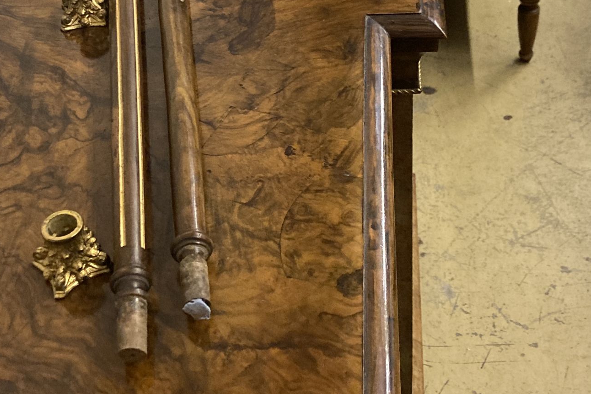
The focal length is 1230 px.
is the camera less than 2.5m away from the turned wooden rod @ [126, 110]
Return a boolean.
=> True
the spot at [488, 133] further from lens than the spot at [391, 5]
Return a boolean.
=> True
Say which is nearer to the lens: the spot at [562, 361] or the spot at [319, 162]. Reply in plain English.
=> The spot at [319, 162] is closer.
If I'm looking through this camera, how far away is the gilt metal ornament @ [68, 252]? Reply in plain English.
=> Around 1.17m.
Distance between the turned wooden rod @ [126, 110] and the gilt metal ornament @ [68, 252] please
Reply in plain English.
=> Roughly 0.15m in a straight line.
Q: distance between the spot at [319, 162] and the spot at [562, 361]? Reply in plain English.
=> roughly 0.83m
